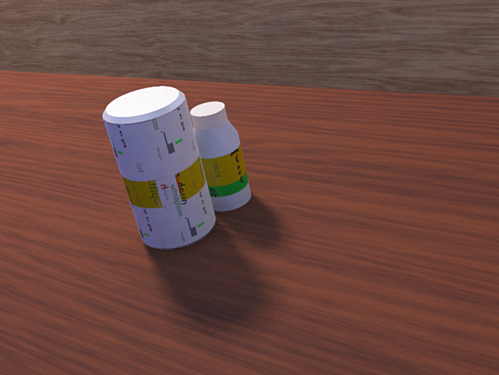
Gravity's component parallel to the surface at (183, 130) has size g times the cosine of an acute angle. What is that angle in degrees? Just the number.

0

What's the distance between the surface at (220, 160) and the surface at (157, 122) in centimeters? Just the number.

8.8

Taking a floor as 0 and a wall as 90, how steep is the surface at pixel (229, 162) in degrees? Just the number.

90

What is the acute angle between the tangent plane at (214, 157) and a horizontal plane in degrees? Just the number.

89

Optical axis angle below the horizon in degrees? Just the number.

28

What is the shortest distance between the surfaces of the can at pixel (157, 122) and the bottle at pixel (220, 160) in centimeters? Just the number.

0.5

